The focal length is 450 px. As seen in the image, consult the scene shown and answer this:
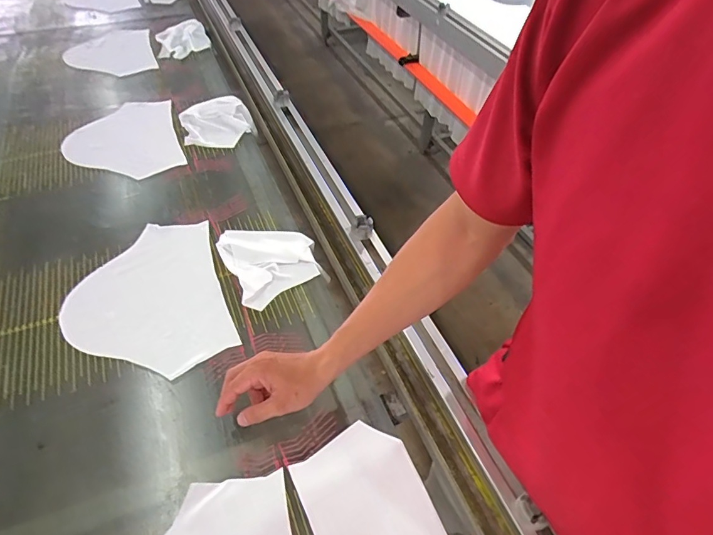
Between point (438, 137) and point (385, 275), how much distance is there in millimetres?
1846

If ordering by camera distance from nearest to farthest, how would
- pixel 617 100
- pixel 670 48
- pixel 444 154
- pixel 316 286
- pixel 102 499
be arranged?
pixel 670 48 < pixel 617 100 < pixel 102 499 < pixel 316 286 < pixel 444 154

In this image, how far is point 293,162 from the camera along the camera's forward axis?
990 mm

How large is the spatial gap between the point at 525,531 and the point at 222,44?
4.644 ft

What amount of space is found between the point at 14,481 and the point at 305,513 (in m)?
0.357

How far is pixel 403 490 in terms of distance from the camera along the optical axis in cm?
55.1

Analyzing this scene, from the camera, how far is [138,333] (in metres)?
0.667

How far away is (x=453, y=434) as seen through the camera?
601 millimetres

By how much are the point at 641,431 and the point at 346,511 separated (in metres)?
0.371

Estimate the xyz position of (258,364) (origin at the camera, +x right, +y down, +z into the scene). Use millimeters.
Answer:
(-119, 119, 543)

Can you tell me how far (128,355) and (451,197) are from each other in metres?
0.501

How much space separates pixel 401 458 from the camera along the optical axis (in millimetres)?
575

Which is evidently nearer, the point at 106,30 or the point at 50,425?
the point at 50,425

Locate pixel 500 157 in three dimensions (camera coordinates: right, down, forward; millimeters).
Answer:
(118, -90, 379)

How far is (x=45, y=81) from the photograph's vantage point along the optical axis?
1125mm

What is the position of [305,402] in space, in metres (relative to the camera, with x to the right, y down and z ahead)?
(-0.062, 0.164, 0.543)

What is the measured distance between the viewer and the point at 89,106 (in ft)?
3.487

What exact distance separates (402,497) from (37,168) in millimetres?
947

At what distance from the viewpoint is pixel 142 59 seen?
4.716 ft

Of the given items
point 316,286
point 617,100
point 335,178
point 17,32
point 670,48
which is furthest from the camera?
point 17,32

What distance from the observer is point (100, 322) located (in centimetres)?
66.7

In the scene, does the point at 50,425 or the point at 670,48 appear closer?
the point at 670,48

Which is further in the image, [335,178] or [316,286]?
[335,178]
